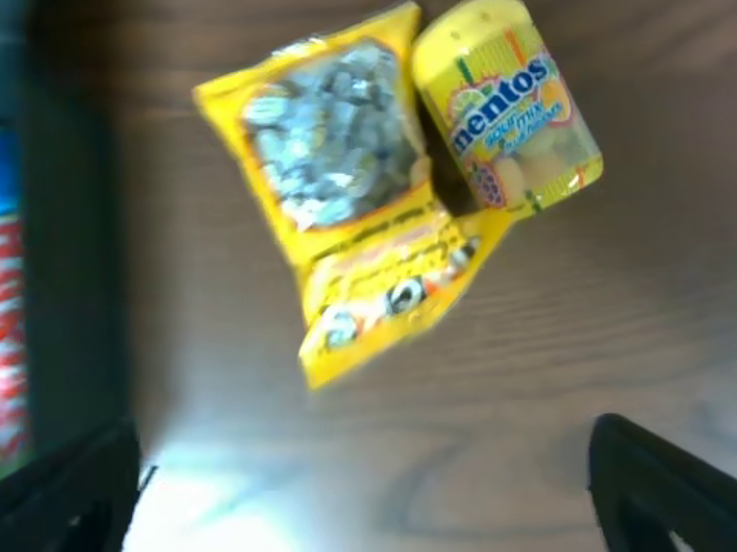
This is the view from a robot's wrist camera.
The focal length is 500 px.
the yellow snack packet at (311, 113) side relative to gripper (left/right) ... left
camera range to the yellow snack packet at (311, 113) (cm) ... 21.9
Image vertical correction to aim the jaws at the yellow snack packet at (311, 113) ... up
